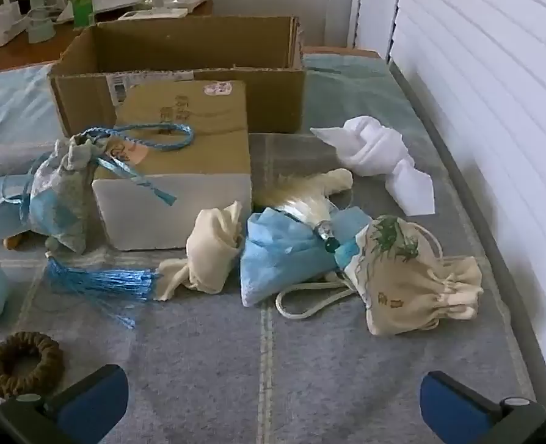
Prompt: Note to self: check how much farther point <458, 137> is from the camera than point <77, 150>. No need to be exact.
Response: Just about 5 in.

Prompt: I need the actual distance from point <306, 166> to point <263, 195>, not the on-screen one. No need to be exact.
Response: 2 in

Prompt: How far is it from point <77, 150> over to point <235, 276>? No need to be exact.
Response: Around 5 in.

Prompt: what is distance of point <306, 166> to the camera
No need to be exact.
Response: That's 14 in.

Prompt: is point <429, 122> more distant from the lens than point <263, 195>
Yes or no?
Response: yes

